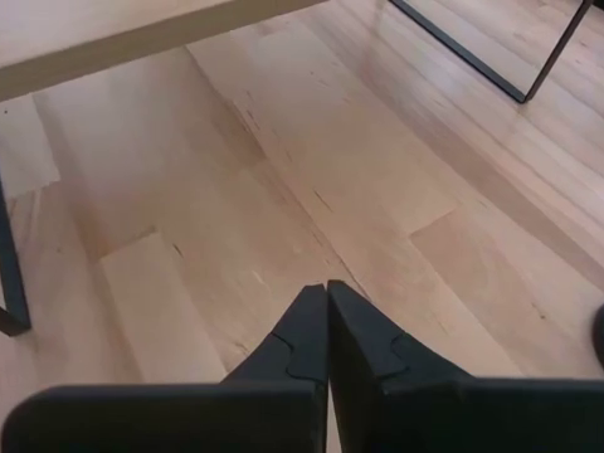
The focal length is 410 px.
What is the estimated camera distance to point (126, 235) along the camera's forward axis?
0.264 metres

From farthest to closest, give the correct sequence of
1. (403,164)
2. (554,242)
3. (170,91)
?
(170,91) → (403,164) → (554,242)

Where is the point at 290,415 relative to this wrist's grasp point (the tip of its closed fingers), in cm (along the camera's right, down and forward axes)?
(-0.8, -0.3, -7.5)

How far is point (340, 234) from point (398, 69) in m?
0.182

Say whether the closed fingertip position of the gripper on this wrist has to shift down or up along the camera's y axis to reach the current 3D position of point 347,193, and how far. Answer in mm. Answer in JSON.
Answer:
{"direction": "up", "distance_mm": 42}

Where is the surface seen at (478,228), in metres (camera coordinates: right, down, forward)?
(0.117, 0.001, 0.273)

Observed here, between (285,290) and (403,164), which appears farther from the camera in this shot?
(403,164)

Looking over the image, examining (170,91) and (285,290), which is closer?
(285,290)

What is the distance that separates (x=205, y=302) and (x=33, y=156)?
0.612ft

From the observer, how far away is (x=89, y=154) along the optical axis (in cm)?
30.3

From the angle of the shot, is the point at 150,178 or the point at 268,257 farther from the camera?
the point at 150,178

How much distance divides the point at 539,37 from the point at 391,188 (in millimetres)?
247

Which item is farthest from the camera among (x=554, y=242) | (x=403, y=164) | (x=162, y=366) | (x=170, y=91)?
(x=170, y=91)

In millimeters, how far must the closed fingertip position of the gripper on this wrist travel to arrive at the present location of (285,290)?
139

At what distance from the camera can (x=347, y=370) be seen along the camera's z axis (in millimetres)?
78

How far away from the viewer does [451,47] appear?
0.380m

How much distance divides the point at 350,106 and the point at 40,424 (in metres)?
0.329

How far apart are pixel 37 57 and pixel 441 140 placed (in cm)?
26.9

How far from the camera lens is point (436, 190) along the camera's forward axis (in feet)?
0.951

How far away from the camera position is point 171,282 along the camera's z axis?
0.808 feet

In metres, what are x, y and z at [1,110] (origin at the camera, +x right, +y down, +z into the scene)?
(-0.251, -0.097, 0.329)

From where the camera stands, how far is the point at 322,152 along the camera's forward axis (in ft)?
1.009

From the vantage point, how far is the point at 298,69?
0.361 m

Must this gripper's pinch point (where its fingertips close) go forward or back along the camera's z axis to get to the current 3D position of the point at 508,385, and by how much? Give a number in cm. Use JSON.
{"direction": "back", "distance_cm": 7.3}

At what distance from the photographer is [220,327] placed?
23.2 centimetres

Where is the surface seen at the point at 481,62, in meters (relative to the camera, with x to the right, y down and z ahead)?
(0.161, -0.147, 0.369)

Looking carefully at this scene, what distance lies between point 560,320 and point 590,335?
0.017 m
